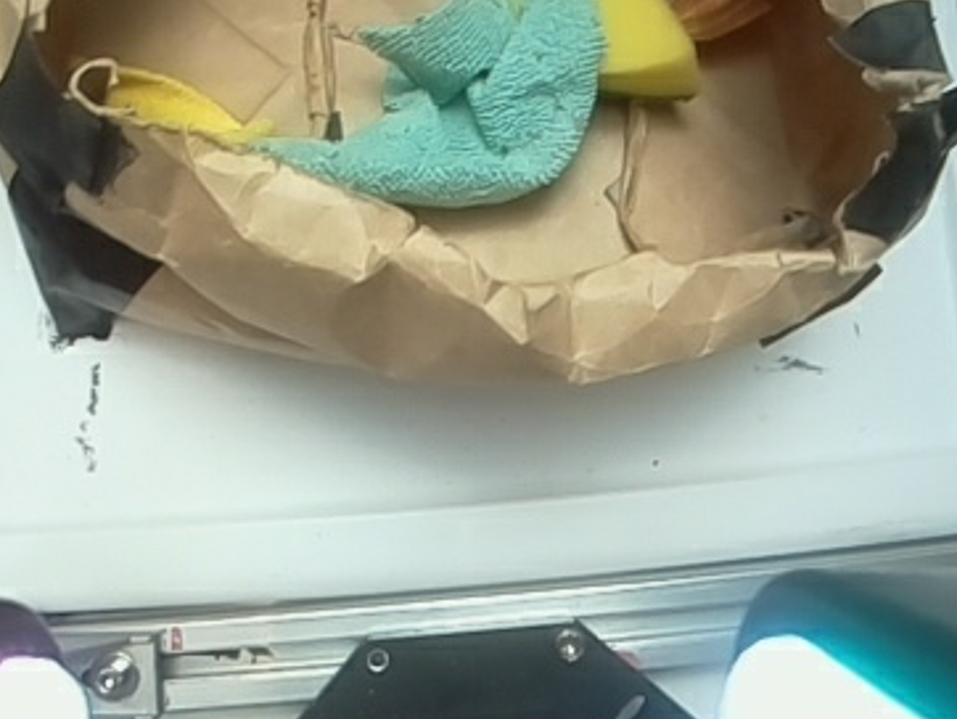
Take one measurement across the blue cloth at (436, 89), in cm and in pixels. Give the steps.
Real size: about 6.4 cm
Edges: (400, 25), (501, 202)
Apparent size = sqrt((501 - 400)^2 + (202 - 25)^2) = 204 px
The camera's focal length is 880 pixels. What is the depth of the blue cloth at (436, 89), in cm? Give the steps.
Depth = focal length * real size / apparent size = 880 * 6.4 / 204 = 27.6 cm
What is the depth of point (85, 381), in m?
0.295
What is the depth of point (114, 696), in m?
0.284
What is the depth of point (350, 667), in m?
0.272
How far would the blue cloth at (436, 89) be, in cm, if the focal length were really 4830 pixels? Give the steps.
Depth = focal length * real size / apparent size = 4830 * 6.4 / 204 = 151.5 cm
